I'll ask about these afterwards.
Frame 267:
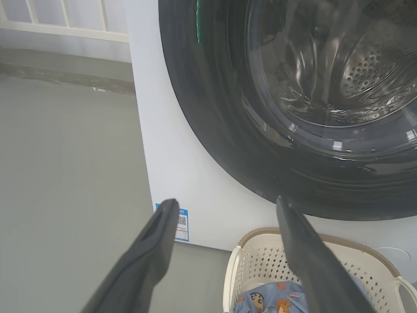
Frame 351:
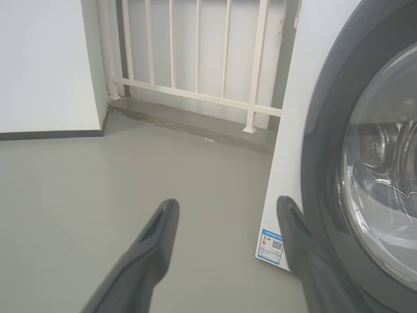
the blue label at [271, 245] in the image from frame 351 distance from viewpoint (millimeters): 644
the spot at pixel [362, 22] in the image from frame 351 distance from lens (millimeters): 352
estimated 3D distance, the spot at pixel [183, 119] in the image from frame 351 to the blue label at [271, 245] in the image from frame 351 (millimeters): 1062
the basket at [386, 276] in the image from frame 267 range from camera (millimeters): 393
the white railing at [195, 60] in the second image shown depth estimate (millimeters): 1397
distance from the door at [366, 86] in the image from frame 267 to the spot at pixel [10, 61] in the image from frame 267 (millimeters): 1483
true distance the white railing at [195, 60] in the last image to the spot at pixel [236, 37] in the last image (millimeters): 269
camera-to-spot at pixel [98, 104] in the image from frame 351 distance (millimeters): 1408
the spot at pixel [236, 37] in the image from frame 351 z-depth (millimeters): 1247
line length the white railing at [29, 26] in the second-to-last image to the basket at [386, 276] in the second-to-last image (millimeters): 1542
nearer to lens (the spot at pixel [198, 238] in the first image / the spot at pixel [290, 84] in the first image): spot at pixel [290, 84] in the first image
